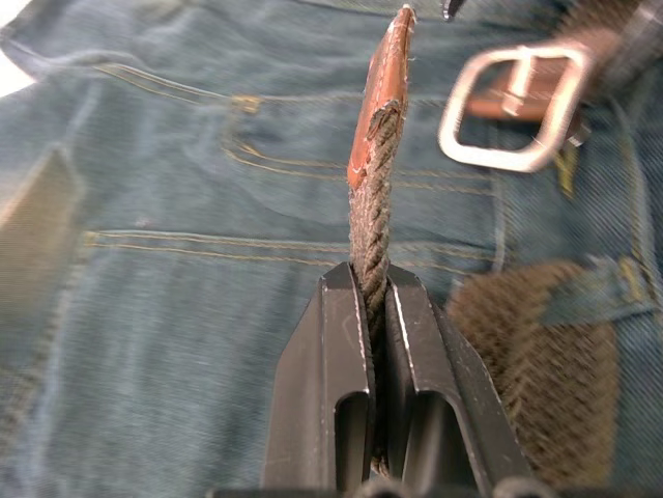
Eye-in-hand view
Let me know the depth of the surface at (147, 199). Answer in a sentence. Measured from the camera, the surface at (147, 199) is 21.2 cm away.
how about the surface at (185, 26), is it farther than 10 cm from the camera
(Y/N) Y
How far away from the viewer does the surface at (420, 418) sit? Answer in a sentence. The range from the camera to the surface at (420, 418) is 6.2 cm.
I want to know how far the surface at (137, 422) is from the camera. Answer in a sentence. The picture puts the surface at (137, 422) at a depth of 16.0 cm.
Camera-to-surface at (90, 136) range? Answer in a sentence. The distance from the camera to the surface at (90, 136) is 24.4 cm.
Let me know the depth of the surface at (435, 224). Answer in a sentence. Along the camera's viewing axis, the surface at (435, 224) is 15.5 cm out.
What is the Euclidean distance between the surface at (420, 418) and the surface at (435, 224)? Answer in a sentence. The distance from the surface at (420, 418) to the surface at (435, 224) is 10.2 cm.
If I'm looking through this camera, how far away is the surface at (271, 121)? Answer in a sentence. Seen from the camera, the surface at (271, 121) lies at a depth of 19.9 cm.
